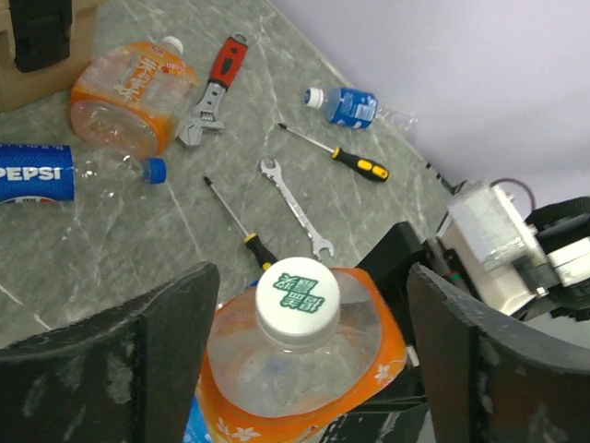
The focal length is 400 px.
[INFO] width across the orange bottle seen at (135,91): 15.6 cm
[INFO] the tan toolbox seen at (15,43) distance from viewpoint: 32.9 cm
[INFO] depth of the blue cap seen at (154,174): 45.6 cm
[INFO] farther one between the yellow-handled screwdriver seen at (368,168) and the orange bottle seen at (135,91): The yellow-handled screwdriver
